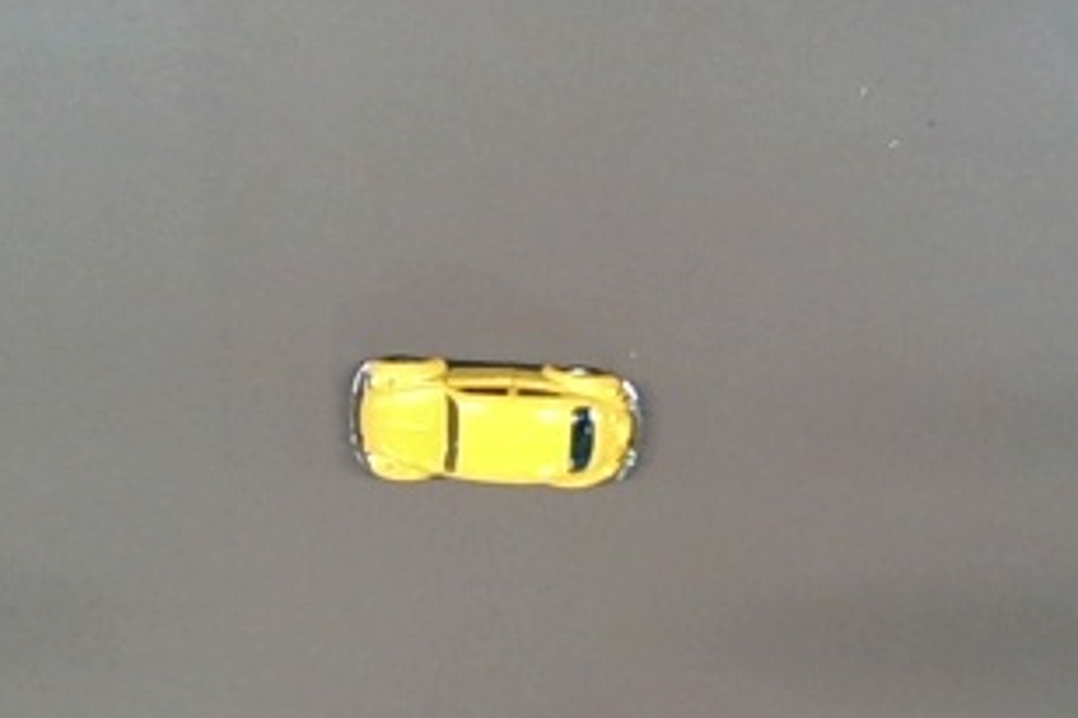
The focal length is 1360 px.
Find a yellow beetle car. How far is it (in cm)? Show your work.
Position in the image: (530, 425)
Edges: (350, 415), (637, 431)
Span in pixels = sqrt((637 - 350)**2 + (431 - 415)**2) = 287 px
Actual span ~ 11.0 cm
Distance = focal length * actual span / span in pixels = 1360 * 11.0 / 287 = 52.1 cm
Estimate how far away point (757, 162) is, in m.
0.512
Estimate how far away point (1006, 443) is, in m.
0.544
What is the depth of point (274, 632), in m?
0.567
